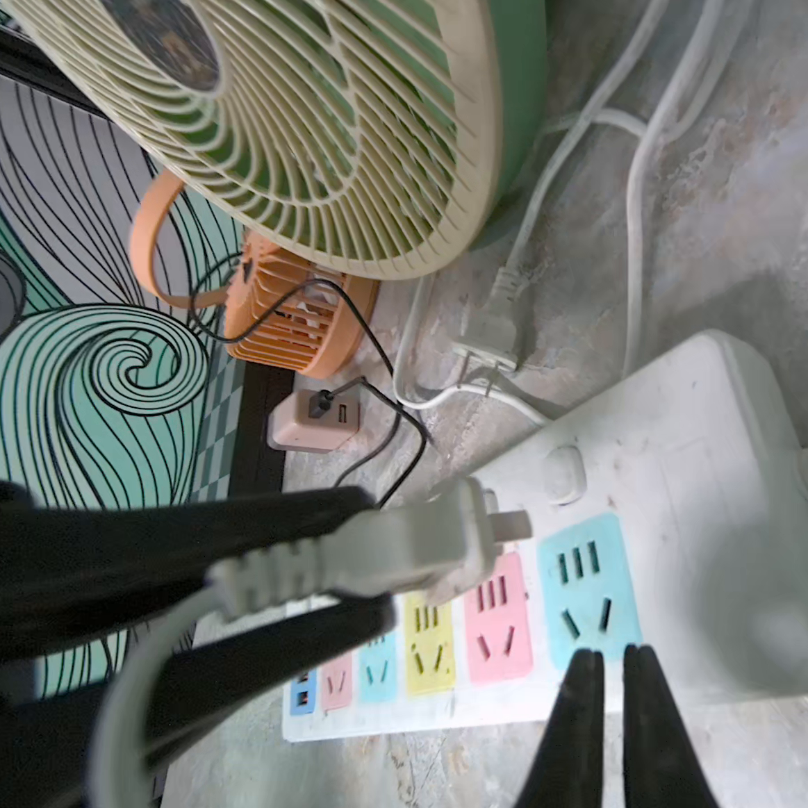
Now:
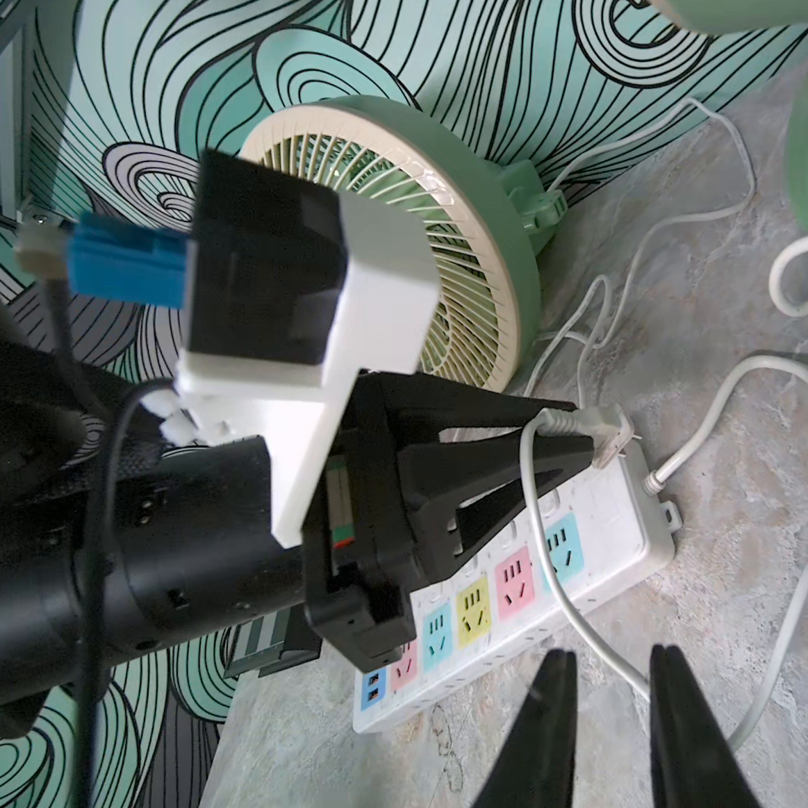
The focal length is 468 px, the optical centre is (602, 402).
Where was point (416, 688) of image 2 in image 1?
[355, 725]
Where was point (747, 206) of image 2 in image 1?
out of view
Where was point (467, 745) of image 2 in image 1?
[436, 806]
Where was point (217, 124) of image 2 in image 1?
out of view
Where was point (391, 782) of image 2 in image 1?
[344, 802]
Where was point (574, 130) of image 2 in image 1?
out of view
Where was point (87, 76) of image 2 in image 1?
out of view
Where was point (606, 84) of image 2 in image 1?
out of view
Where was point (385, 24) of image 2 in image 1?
out of view
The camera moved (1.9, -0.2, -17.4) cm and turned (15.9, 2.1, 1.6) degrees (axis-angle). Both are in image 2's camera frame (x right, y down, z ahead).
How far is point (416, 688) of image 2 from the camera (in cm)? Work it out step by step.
In image 1: (355, 725)
Lens distortion: small, but non-square pixels can throw off triangulation
Depth by eye ≈ 33.3 cm
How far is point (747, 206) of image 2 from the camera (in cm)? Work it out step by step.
In image 1: out of view, so can't triangulate
Depth by eye ≈ 33.2 cm
